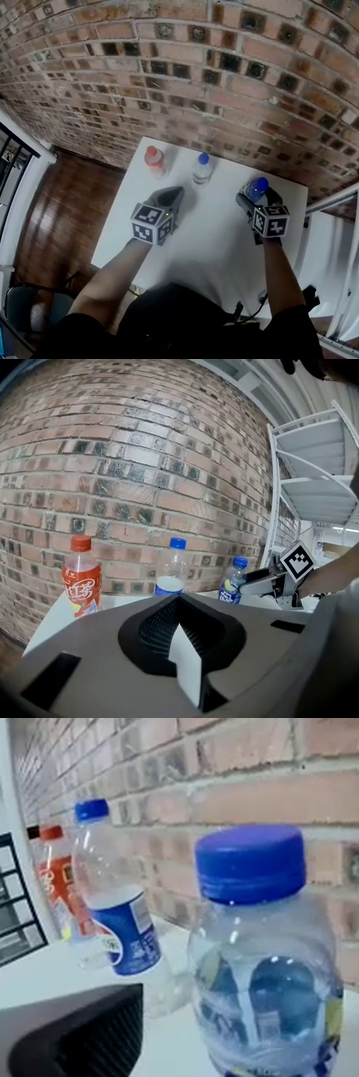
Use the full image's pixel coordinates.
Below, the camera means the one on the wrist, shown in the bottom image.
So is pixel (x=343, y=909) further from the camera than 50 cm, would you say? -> No.
